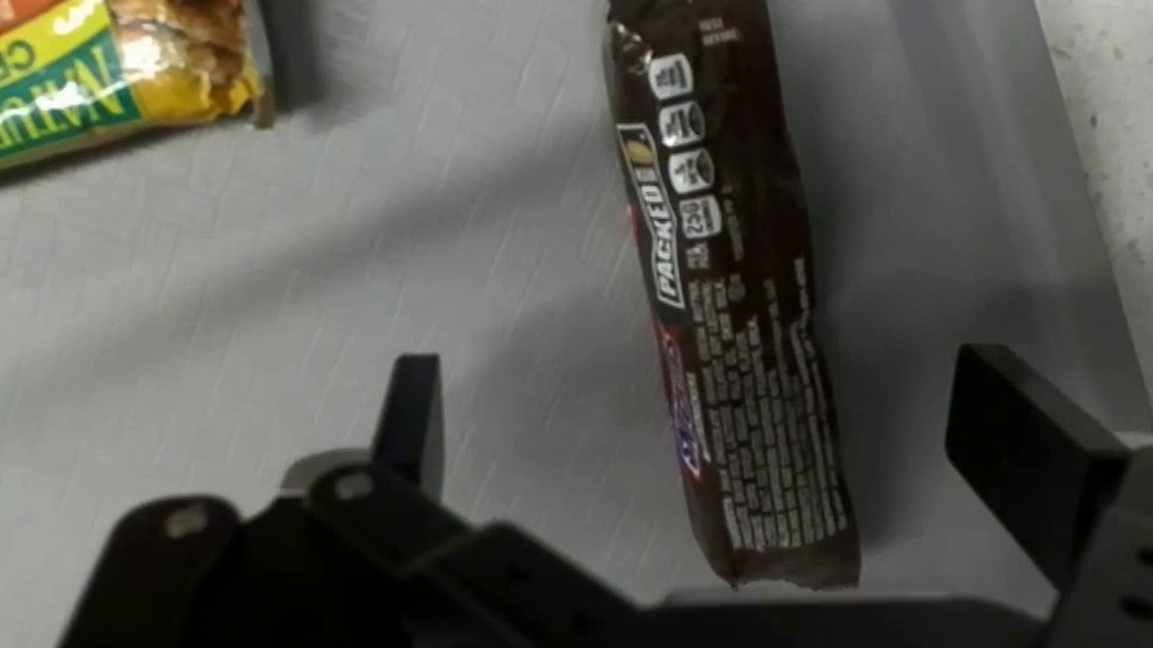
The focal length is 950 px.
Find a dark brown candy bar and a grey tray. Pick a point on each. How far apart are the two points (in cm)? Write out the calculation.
Dark brown candy bar: at (709, 162), depth ≈ 17.0 cm
Grey tray: at (69, 344), depth ≈ 20.9 cm
Gap across the image ≈ 13.8 cm
Depth gap = 20.9 - 17.0 = 3.9 cm
Distance = sqrt(gap across the image^2 + depth gap^2) = sqrt(13.8^2 + 3.9^2) = 14.3 cm
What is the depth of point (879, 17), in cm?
19.3
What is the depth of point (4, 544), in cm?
22.1
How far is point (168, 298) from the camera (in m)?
0.21
